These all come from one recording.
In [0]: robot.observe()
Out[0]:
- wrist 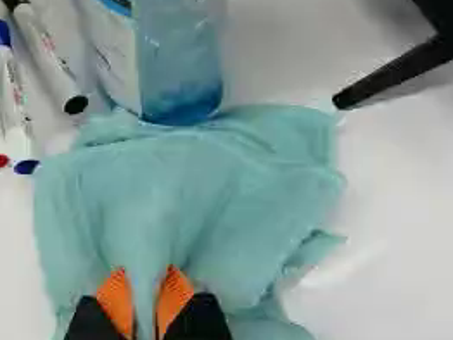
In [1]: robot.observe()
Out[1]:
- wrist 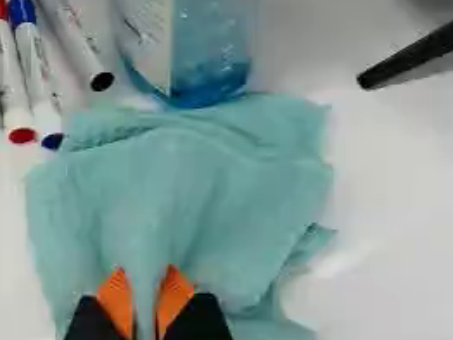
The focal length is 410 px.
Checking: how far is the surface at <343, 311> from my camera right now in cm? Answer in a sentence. The surface at <343, 311> has a depth from the camera of 21 cm.
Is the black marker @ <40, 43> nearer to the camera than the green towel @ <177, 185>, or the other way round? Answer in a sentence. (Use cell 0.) Measured from the camera, the closer of the green towel @ <177, 185> and the black marker @ <40, 43> is the green towel.
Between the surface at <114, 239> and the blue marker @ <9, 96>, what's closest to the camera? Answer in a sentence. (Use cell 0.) Of the surface at <114, 239> and the blue marker @ <9, 96>, nearest the camera position is the surface at <114, 239>.
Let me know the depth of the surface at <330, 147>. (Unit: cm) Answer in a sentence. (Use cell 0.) Along the camera's viewing axis, the surface at <330, 147> is 24 cm out.
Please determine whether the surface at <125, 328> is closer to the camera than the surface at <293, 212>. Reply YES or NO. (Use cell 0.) YES
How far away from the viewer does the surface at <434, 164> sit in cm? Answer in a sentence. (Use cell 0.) The camera is separated from the surface at <434, 164> by 25 cm.
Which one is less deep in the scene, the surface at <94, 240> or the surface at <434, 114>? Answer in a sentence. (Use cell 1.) Checking the surface at <94, 240> against the surface at <434, 114>, the one with less depth is the surface at <94, 240>.
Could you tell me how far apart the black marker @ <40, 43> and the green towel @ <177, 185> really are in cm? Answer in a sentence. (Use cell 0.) Between the black marker @ <40, 43> and the green towel @ <177, 185>, the distance is 15 cm.
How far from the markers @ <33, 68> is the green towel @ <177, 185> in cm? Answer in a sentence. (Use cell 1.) The distance from the green towel @ <177, 185> to the markers @ <33, 68> is 14 cm.
